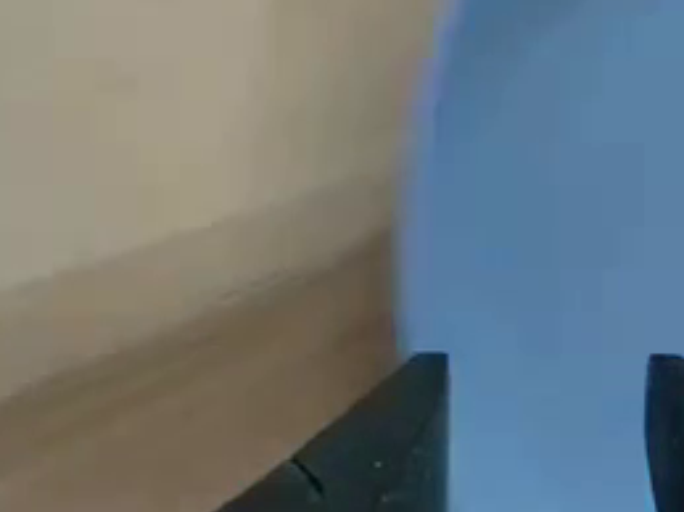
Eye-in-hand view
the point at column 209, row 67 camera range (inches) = 5
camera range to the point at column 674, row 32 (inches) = 6
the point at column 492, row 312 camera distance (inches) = 5
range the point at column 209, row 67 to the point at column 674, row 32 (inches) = 3
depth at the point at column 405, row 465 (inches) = 3
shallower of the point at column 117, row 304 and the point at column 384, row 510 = point at column 384, row 510
